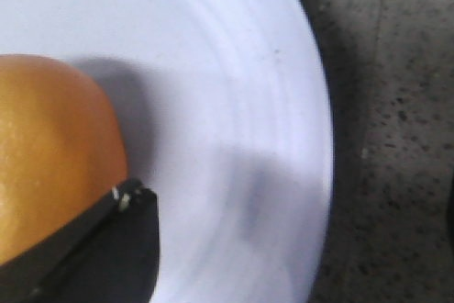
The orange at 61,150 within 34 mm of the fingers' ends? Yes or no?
No
